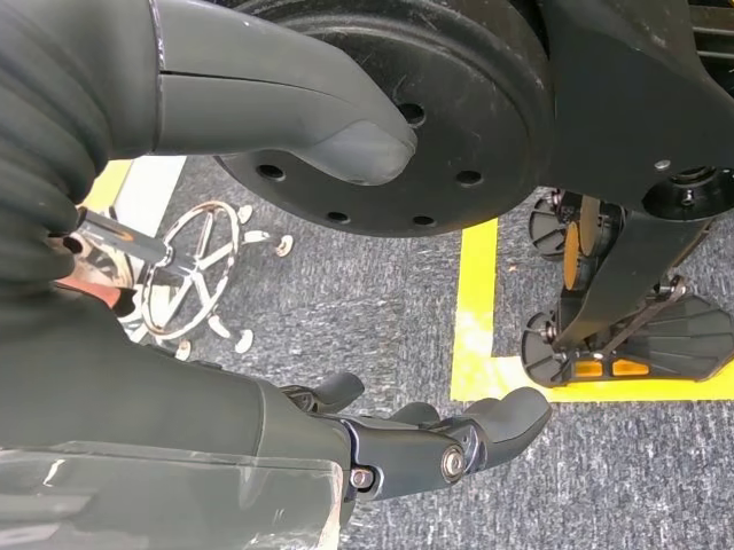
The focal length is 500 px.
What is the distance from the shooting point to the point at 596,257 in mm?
380

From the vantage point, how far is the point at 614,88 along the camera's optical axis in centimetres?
19.3

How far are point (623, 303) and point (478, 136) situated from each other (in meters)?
0.343

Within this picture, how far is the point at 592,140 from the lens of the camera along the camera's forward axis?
0.732ft

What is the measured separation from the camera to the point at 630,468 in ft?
1.933

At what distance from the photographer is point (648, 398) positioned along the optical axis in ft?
1.987

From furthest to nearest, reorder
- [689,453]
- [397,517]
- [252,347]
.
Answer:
[252,347], [397,517], [689,453]

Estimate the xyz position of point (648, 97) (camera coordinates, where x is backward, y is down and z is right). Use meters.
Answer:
(-0.196, -0.074, 0.118)

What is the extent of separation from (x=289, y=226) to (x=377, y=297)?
14.71 inches

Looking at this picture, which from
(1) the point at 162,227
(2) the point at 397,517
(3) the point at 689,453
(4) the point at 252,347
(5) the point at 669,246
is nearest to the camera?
(5) the point at 669,246

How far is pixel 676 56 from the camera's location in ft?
0.597

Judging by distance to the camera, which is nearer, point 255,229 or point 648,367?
point 648,367

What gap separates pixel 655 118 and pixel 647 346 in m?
0.482

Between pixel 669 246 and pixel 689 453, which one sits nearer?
pixel 669 246

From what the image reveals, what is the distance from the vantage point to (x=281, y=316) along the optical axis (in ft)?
3.715

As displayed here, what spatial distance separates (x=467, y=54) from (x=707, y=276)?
2.097ft

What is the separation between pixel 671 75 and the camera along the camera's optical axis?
0.607 feet

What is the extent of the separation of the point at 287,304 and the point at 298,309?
1.71 inches

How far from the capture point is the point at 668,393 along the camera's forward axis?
593 mm

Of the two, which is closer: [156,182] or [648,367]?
[648,367]

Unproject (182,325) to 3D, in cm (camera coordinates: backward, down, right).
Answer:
(-131.7, 13.2, -46.9)

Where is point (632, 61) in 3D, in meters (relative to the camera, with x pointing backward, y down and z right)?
(-0.180, -0.082, 0.102)

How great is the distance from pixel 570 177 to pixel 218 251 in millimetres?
1188
